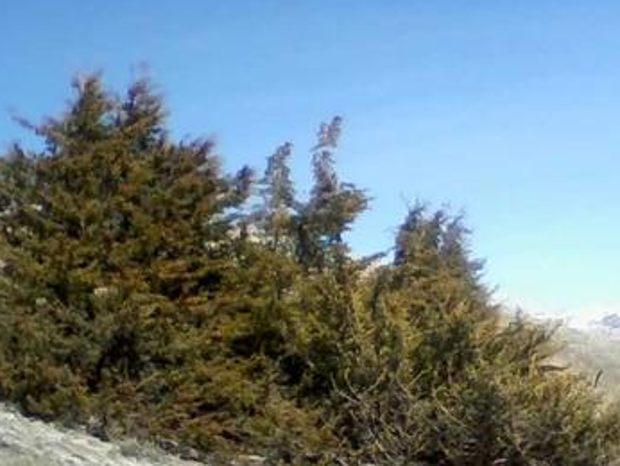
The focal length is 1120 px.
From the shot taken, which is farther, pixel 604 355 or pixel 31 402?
pixel 604 355

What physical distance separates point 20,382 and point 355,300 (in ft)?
14.1

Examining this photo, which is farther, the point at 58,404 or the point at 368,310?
the point at 368,310

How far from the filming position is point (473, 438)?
1259 centimetres

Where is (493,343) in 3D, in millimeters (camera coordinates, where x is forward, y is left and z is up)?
(13804, -2288, -1372)

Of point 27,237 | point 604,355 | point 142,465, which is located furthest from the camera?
point 604,355

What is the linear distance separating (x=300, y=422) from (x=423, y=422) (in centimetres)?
144

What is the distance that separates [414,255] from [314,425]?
6.09m

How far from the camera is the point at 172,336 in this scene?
12.9 meters

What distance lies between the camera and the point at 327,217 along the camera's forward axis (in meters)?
18.4

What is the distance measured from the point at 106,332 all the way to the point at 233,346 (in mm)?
2244

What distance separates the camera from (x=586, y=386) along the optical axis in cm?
1322

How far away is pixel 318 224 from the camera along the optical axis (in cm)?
1831

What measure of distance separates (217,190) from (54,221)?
2.18 metres

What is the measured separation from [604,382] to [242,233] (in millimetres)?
21766

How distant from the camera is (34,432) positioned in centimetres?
1090

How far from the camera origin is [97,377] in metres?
12.6

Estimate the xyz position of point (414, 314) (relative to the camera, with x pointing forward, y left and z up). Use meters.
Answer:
(14.66, -1.38, -1.07)

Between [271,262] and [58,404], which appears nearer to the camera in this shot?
[58,404]

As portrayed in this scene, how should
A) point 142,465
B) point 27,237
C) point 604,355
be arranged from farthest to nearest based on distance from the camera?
point 604,355
point 27,237
point 142,465

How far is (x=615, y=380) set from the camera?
35395mm

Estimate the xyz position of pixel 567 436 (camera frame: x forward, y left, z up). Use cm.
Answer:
(1224, -287, -227)

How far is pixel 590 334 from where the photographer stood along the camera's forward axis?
50.1 metres
